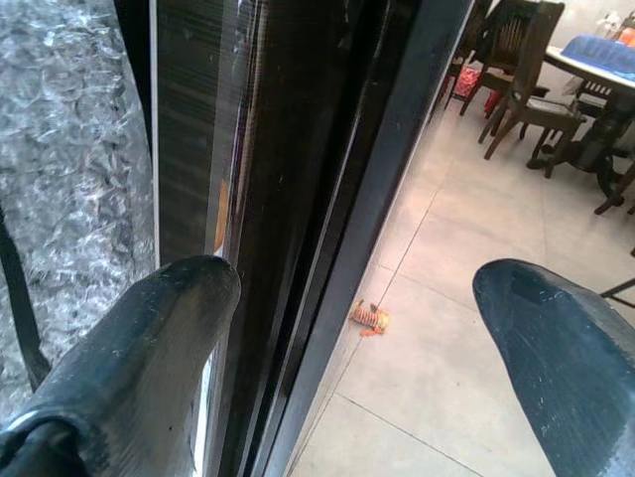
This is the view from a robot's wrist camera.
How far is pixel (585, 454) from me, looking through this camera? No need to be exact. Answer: approx. 6 centimeters
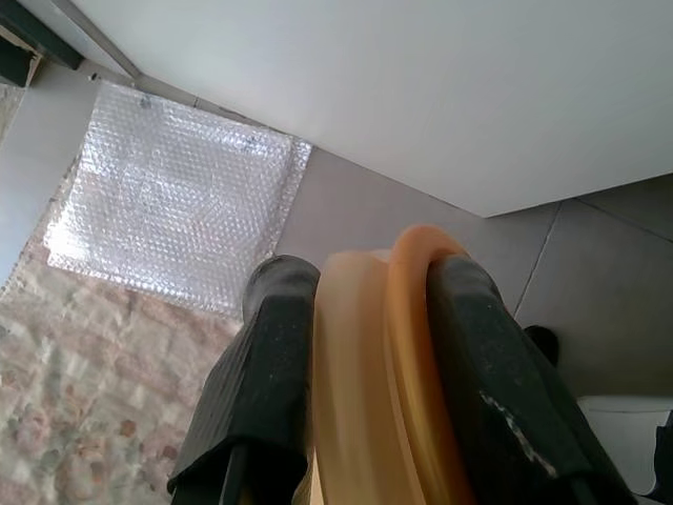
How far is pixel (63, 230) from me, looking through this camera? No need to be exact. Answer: approx. 62 centimeters
